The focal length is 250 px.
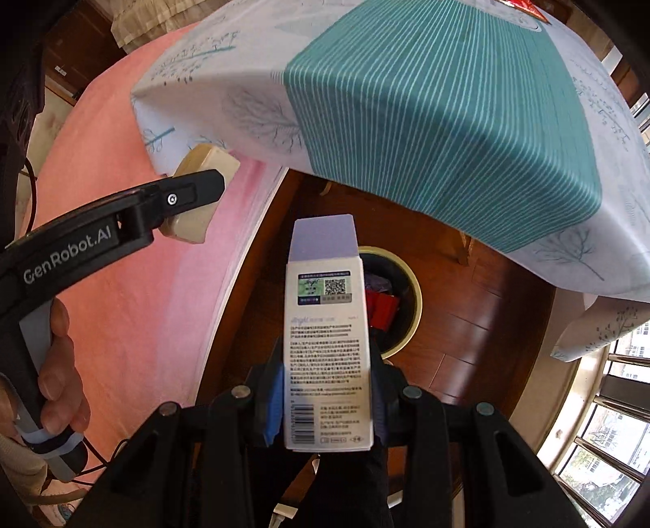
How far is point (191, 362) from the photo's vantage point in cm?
45.1

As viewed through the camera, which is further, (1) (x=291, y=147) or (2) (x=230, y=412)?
(1) (x=291, y=147)

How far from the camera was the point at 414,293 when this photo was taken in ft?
1.624

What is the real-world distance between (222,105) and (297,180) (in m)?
0.461

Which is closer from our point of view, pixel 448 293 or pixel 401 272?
pixel 401 272

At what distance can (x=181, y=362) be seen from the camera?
418 mm

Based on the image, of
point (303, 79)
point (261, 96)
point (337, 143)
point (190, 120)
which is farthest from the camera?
point (190, 120)

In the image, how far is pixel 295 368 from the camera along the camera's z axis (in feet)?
0.317

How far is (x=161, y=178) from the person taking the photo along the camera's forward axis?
29.9cm

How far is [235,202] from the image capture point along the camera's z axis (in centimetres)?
38.2

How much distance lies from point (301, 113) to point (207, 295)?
0.377m

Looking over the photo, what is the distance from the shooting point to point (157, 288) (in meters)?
0.315

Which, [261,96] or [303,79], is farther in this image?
[261,96]

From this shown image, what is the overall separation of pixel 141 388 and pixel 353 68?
1.757 ft

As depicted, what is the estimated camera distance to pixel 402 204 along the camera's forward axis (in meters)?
0.233

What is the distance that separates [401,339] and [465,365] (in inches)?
14.88

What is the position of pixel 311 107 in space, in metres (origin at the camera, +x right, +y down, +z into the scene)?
(-0.010, -0.119, 0.142)

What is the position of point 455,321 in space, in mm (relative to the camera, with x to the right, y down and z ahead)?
(405, 130, 695)

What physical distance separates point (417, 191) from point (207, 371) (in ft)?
2.058

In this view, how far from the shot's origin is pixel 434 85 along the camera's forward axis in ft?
0.344

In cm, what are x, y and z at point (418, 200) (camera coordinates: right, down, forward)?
(8.5, -7.3, 21.0)

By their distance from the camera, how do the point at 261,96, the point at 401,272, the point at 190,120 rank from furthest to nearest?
the point at 401,272 > the point at 190,120 > the point at 261,96

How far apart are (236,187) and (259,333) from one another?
1.763 ft
